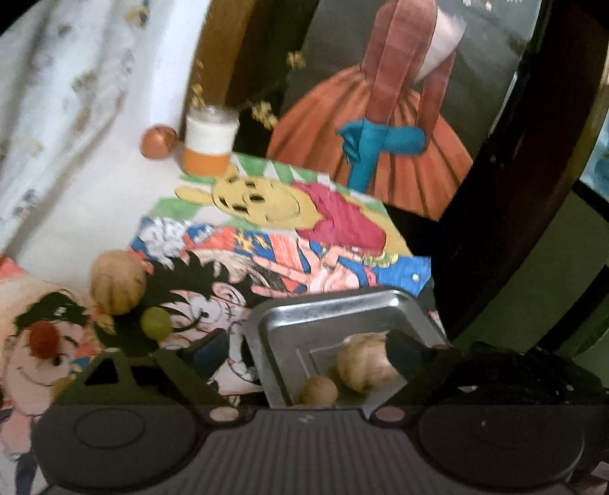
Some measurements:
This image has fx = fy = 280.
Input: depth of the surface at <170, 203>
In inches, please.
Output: 13.5 in
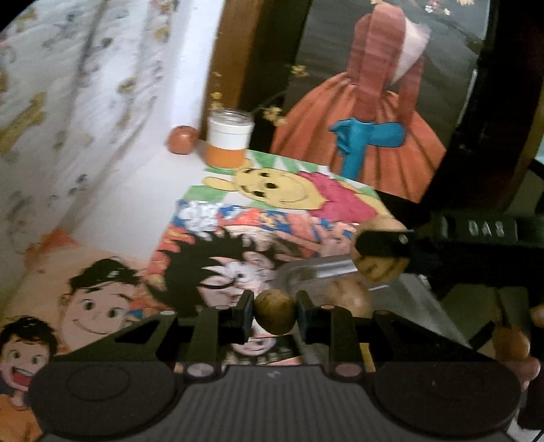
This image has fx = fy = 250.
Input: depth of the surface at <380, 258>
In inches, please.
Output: 6.9 in
